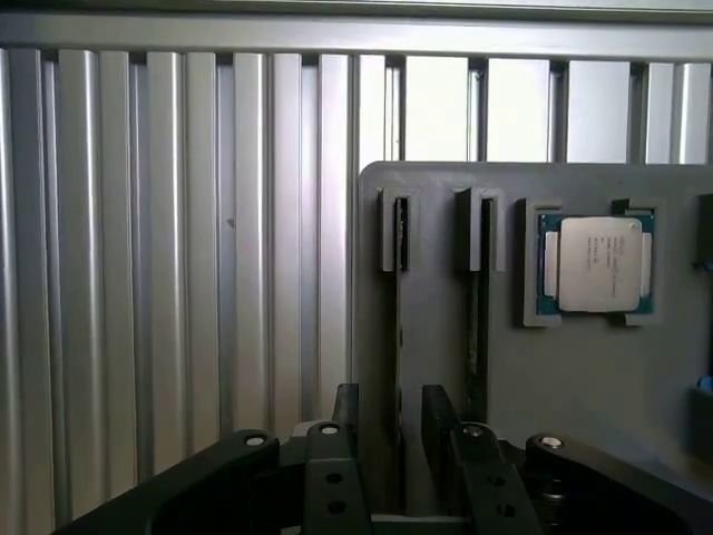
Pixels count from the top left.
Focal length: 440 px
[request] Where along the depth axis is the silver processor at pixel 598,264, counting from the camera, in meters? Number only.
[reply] 0.194
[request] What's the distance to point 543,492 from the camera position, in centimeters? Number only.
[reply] 9.5
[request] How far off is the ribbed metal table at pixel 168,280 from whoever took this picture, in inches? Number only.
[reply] 8.3
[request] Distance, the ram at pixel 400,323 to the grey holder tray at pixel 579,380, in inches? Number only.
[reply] 3.6
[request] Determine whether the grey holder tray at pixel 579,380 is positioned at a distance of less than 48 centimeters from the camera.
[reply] yes
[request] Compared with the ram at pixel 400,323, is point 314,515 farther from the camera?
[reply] no
